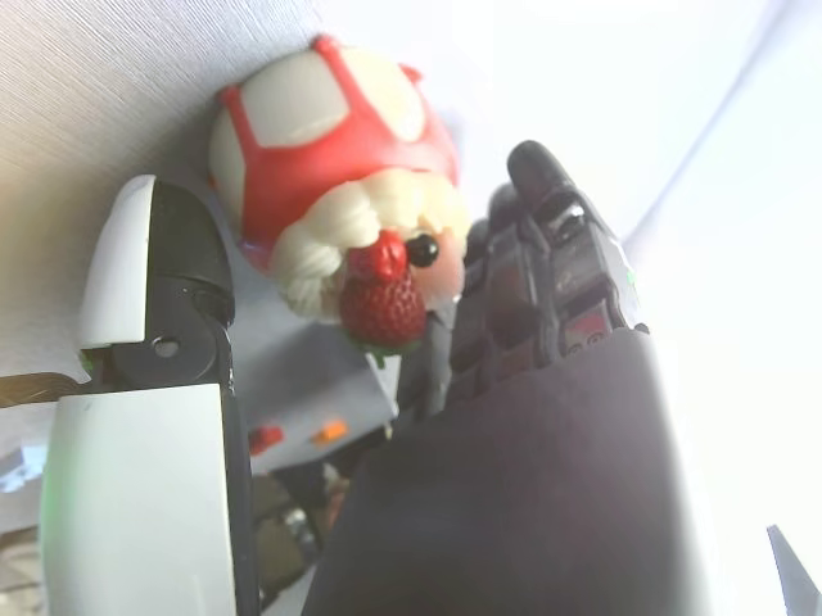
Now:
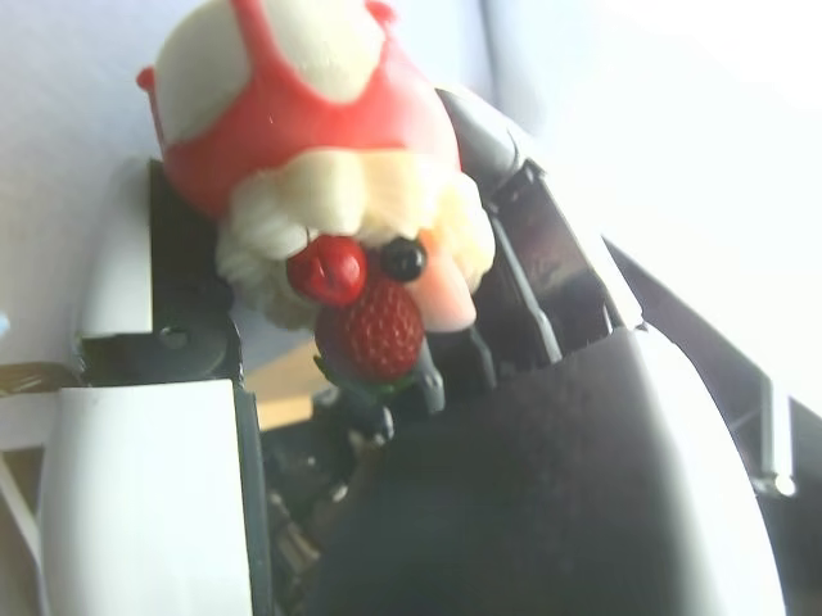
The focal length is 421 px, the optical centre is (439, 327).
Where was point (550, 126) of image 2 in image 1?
[677, 299]
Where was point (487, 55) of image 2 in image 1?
[640, 219]
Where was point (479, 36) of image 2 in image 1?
[646, 206]
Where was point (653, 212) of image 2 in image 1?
[760, 416]
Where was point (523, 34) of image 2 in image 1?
[698, 221]
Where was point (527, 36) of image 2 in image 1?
[701, 225]
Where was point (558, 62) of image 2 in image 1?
[725, 260]
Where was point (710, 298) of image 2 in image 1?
[787, 508]
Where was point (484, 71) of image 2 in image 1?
[629, 229]
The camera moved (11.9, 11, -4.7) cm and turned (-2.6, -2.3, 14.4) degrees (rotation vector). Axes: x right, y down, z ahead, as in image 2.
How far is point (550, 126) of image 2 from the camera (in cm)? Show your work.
Same point in image 1: (677, 299)
Lens distortion: small
Without the rotation = (677, 299) rotated by (2.6, 2.3, -14.4) degrees = (684, 217)
Disparity in x = 684 - 550 = 134 px
Pixels from centre = 684 - 439 = 245 px
Depth = (focal length * move right - pixels from centre * move ahead) / disparity = (421 * 11.9 - 245 * (-4.7)) / 134 = (5009.9 - (-1151.5)) / 134 = 6161.4 / 134 = 46.0 cm
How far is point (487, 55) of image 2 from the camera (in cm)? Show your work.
Same point in image 1: (640, 219)
Lens distortion: small
Without the rotation = (640, 219) rotated by (2.6, 2.3, -14.4) degrees = (627, 146)
Disparity in x = 627 - 487 = 140 px
Pixels from centre = 627 - 439 = 188 px
Depth = (focal length * move right - pixels from centre * move ahead) / disparity = (421 * 11.9 - 188 * (-4.7)) / 140 = (5009.9 - (-883.6)) / 140 = 5893.5 / 140 = 42.1 cm
